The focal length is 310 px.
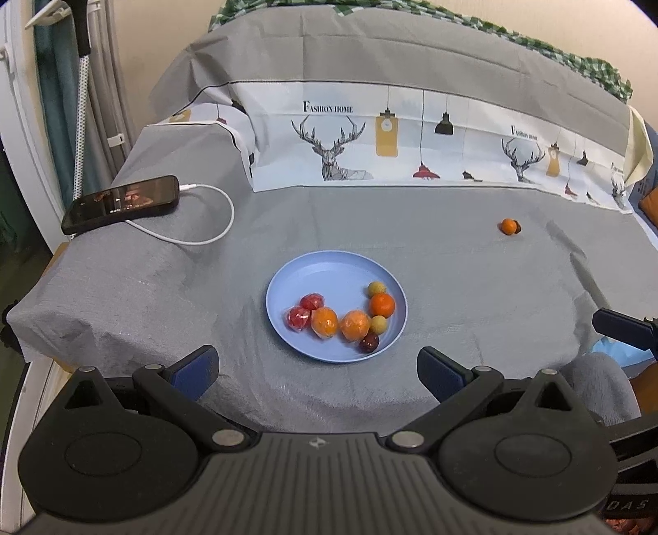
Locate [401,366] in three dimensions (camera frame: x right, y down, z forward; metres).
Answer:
(0.107, 0.122, 0.385)

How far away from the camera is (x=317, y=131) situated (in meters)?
0.715

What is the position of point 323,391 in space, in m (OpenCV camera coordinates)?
(0.003, 0.144, 0.360)

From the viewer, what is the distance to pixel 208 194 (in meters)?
0.403

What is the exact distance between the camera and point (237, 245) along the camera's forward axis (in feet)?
1.615

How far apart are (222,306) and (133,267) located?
0.393 feet

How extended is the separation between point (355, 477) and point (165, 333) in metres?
0.263

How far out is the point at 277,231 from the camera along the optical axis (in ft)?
1.828

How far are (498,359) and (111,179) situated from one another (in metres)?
1.089

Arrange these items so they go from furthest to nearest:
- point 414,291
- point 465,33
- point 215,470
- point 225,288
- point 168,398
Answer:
point 465,33, point 414,291, point 225,288, point 168,398, point 215,470

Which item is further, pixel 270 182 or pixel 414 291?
pixel 270 182

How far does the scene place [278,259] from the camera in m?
0.507

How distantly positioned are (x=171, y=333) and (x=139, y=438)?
0.236 m

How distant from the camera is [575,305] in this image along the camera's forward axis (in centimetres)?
45.2

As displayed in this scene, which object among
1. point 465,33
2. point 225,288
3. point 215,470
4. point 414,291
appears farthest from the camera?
point 465,33

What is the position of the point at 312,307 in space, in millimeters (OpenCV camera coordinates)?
(-10, 43, 414)

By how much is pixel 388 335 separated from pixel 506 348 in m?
0.197

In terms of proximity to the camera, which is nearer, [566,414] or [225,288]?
[566,414]

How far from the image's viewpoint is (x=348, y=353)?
15.42 inches

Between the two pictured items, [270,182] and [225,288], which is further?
[270,182]

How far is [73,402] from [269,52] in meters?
0.795

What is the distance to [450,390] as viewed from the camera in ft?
0.340

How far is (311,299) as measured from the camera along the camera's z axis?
41.7cm
